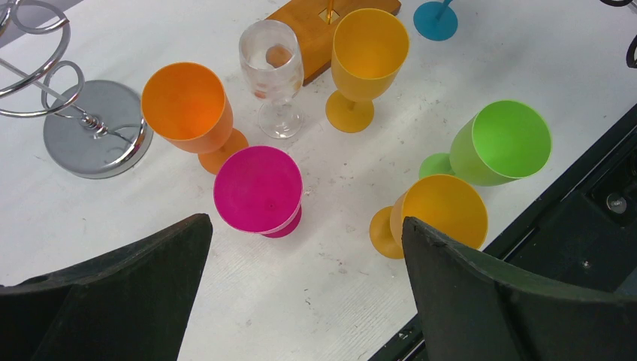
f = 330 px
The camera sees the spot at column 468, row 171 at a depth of 35.1 centimeters.
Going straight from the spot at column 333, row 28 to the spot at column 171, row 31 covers 25.8 centimeters.
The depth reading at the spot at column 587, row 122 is 51.4 centimeters.
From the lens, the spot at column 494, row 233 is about 47.0 centimeters away.
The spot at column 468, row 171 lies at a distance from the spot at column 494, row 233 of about 17.5 centimeters.
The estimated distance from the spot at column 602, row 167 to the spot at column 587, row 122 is 7.5 centimeters.
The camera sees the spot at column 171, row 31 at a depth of 51.6 centimeters.
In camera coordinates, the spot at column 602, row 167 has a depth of 49.9 centimeters.
